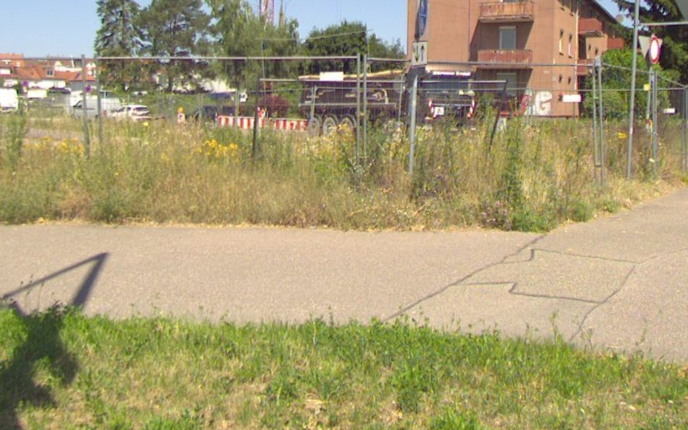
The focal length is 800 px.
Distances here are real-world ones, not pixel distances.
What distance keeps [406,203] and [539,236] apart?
154 centimetres

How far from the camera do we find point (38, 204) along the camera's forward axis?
9.29 m

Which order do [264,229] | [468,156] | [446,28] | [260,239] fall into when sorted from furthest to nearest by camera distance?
1. [446,28]
2. [468,156]
3. [264,229]
4. [260,239]

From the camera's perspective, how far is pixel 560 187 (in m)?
10.6

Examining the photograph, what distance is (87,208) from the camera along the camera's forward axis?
928 cm

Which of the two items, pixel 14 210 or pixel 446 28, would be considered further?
pixel 446 28

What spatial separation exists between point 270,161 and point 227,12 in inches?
2341

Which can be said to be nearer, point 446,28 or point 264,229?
point 264,229

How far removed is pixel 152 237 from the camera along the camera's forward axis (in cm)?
837

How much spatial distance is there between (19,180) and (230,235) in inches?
118

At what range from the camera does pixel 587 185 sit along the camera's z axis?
34.5ft

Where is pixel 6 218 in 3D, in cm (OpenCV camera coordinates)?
(-389, 5, 902)

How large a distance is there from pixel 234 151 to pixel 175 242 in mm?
3664

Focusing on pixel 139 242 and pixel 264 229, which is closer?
pixel 139 242

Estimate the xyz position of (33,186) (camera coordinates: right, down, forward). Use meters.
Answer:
(-3.66, -0.31, 9.21)

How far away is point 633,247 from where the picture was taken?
342 inches

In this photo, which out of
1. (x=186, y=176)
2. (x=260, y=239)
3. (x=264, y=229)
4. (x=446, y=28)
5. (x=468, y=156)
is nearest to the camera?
(x=260, y=239)

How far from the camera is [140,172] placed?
32.0ft

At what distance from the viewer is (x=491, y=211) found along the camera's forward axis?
9.62 m

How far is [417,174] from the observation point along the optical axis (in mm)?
10045

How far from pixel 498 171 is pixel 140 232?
178 inches

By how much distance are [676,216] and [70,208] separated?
7669 mm

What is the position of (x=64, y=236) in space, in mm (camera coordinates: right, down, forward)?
(-2925, 219, 8251)
